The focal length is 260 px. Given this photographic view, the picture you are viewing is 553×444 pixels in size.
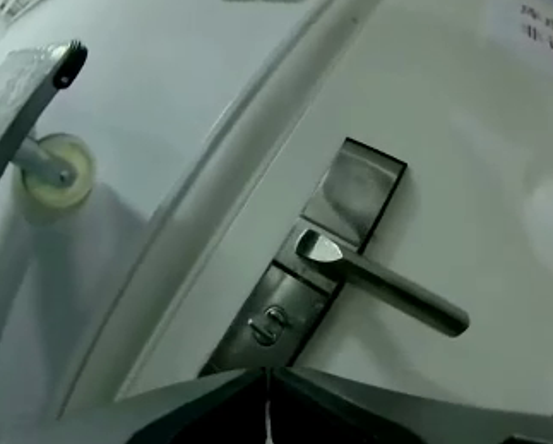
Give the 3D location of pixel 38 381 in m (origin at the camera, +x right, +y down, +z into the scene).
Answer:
(-0.416, 0.274, 0.300)

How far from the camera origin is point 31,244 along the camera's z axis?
405 millimetres

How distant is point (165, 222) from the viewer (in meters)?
0.30

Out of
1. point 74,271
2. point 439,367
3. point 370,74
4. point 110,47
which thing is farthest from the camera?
point 110,47

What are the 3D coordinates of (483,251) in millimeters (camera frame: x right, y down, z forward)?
(198, 25, 211)

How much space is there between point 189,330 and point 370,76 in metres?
0.36

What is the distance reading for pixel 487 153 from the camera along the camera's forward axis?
23.6 centimetres

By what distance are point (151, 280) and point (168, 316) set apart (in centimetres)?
5.1

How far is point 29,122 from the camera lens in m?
0.23

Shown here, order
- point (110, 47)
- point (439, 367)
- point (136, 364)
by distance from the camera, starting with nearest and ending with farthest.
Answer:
1. point (439, 367)
2. point (136, 364)
3. point (110, 47)

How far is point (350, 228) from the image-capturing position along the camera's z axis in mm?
232

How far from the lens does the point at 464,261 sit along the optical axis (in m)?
0.21

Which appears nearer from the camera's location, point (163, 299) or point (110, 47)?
point (163, 299)

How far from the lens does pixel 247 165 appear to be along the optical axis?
30.5cm

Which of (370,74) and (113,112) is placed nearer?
(370,74)

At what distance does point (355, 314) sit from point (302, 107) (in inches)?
9.52

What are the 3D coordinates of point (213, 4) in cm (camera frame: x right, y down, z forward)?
(-13.9, -51.2, 50.1)

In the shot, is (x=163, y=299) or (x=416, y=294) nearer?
(x=416, y=294)

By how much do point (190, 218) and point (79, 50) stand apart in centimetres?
26.8

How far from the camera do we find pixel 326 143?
273 mm

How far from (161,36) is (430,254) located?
679 millimetres

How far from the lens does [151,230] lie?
0.30 meters

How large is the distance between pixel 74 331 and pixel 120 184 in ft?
0.82
